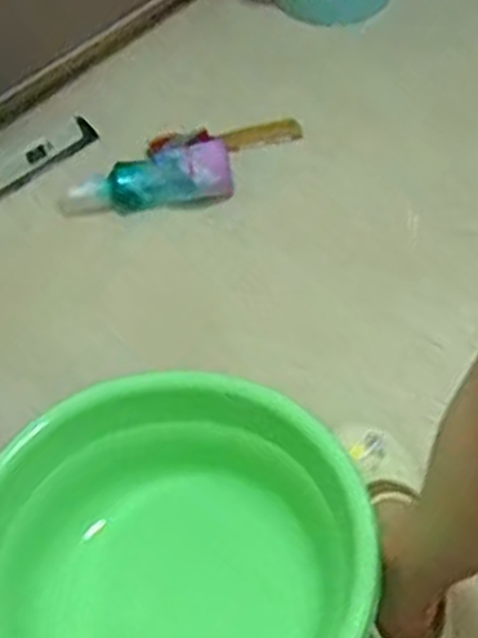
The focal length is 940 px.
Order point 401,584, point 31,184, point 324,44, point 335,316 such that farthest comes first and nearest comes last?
point 324,44, point 31,184, point 335,316, point 401,584

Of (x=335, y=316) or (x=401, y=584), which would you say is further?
(x=335, y=316)

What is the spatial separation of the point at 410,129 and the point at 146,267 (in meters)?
0.474

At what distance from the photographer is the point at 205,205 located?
1.184 metres

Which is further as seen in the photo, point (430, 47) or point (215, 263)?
point (430, 47)

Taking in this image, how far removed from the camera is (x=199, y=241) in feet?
3.798

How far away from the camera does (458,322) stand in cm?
103.4

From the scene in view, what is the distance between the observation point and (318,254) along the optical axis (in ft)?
3.736

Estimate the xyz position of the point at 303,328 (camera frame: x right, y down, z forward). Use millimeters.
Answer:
(75, 10, 1079)

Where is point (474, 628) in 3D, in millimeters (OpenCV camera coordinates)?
(211, 277, 836)

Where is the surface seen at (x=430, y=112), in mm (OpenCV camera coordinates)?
(281, -302, 1348)

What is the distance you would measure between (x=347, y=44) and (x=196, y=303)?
0.511m

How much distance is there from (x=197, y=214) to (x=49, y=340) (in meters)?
0.240

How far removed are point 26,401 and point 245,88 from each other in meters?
0.569

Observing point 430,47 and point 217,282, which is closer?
point 217,282

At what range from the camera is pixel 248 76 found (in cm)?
136.8

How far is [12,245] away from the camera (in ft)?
3.929

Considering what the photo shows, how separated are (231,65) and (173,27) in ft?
0.322

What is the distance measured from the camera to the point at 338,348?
1.058 metres

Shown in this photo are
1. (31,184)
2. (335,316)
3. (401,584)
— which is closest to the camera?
(401,584)

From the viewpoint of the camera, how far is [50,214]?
3.950 feet

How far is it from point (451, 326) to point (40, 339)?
1.585ft

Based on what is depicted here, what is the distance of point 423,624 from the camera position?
779mm
